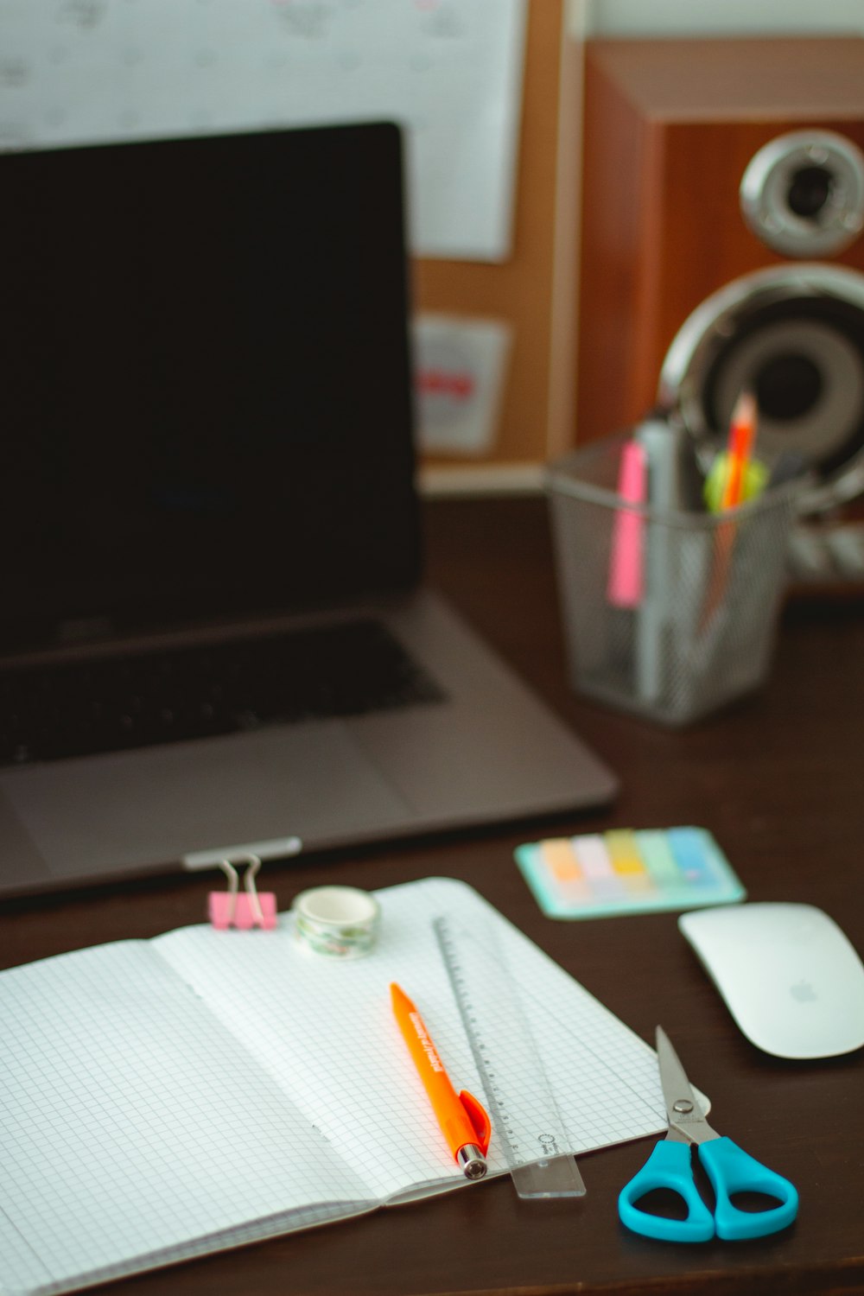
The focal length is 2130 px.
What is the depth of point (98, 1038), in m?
0.868
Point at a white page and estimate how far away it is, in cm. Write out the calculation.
Location: (371, 1050)
Endpoints: (161, 953), (658, 1093)
Size in pixels = √((658 − 161)² + (1093 − 953)²) = 516 px
Real size ≈ 21.5 cm
Distance = focal length × real size / size in pixels = 2130 × 21.5 / 516 = 88.8 cm
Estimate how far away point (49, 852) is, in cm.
97.6
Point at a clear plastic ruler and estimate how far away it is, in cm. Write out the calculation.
Location: (508, 1064)
Endpoints: (448, 914), (557, 1197)
Size in pixels = √((557 − 448)² + (1197 − 914)²) = 303 px
Real size ≈ 12.3 cm
Distance = focal length × real size / size in pixels = 2130 × 12.3 / 303 = 86.5 cm
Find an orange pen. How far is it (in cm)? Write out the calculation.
Location: (441, 1094)
Endpoints: (393, 985), (483, 1174)
Size in pixels = √((483 − 393)² + (1174 − 985)²) = 209 px
Real size ≈ 8.2 cm
Distance = focal length × real size / size in pixels = 2130 × 8.2 / 209 = 83.6 cm
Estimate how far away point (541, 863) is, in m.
1.005
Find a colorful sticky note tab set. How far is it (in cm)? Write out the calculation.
Location: (628, 871)
Endpoints: (522, 873), (732, 871)
Size in pixels = √((732 − 522)² + (873 − 871)²) = 210 px
Real size ≈ 9.9 cm
Distance = focal length × real size / size in pixels = 2130 × 9.9 / 210 = 100.4 cm
